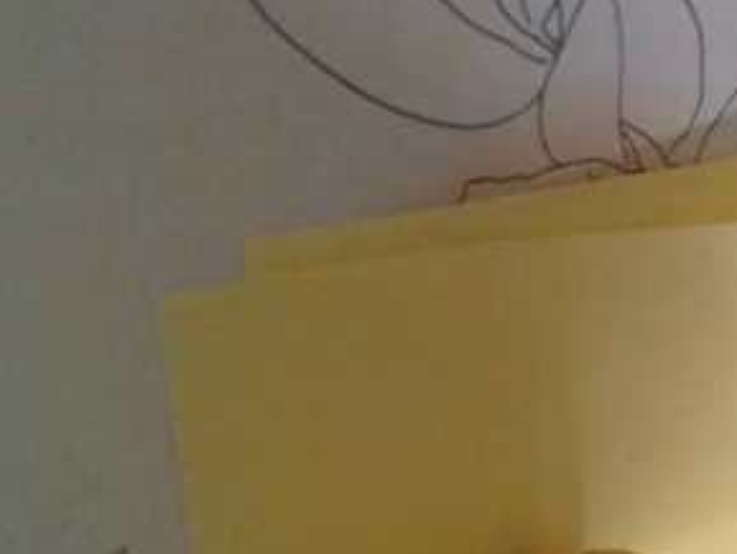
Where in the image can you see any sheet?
(735, 366)
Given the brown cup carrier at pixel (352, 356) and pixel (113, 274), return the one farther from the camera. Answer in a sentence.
No brown cup carrier in view, so I can't say.
